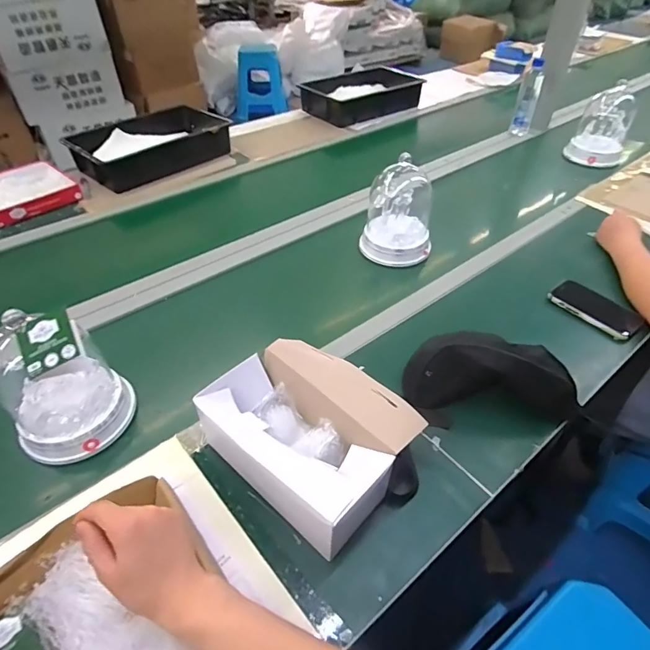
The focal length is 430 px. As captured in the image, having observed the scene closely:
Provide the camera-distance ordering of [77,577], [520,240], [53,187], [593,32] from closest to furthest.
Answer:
[77,577]
[520,240]
[53,187]
[593,32]

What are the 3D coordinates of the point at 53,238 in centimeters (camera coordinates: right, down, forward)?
(-67.5, -21.5, 107.1)

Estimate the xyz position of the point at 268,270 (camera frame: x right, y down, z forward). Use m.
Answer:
(-0.139, -0.133, 1.060)

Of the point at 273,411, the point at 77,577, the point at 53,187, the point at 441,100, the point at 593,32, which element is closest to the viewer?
the point at 77,577

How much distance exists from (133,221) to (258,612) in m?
1.08

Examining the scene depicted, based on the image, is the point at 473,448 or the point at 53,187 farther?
the point at 53,187

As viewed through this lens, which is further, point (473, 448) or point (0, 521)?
point (0, 521)

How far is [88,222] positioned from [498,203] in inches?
50.97

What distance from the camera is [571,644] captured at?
0.66 metres

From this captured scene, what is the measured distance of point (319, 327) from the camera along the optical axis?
3.968 ft

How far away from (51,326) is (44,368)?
4.9cm

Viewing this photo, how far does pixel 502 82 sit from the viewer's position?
5.826 ft

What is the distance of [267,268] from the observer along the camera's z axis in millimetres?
1055

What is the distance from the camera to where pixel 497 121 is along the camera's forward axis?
1846 mm

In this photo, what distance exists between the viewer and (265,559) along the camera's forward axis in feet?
1.65

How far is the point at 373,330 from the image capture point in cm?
77.5

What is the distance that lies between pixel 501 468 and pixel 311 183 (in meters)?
1.14

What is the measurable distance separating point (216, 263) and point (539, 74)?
1126 mm

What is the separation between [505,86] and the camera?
1.76 metres

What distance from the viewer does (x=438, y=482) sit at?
568mm

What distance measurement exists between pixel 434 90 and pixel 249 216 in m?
0.99

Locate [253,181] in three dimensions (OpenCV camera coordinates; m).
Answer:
(-0.224, -0.452, 1.360)

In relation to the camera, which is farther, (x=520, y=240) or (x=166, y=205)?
(x=166, y=205)
